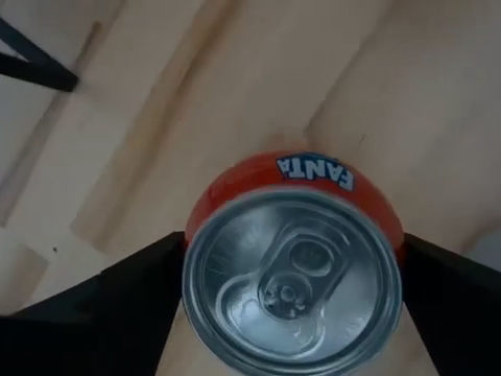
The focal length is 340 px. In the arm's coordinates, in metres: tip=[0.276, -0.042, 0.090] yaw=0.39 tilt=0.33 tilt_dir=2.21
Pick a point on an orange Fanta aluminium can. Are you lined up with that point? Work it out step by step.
Orange Fanta aluminium can: at (292, 274)
Where the gripper would land: (292, 250)
Error right in the image ≈ 0.000 m
Error up in the image ≈ -0.002 m
Image right, in the arm's axes = (cos(yaw), sin(yaw)) = (cos(0.39), sin(0.39)) = (0.925, 0.380)
Image up, in the arm's axes = (-sin(yaw), cos(yaw)) = (-0.380, 0.925)
Move = error right × image right + error up × image up = 0.000 × (0.925, 0.380) + (-0.002) × (-0.380, 0.925) = (0.001, -0.002) m
New position = tip + move = (0.276, -0.042) + (0.001, -0.002) = (0.277, -0.044) m
Length of the move = √(0.001² + (-0.002)²) = 0.002 m
Lined up (within 0.02 m)? 0.002 < 0.02, so yes
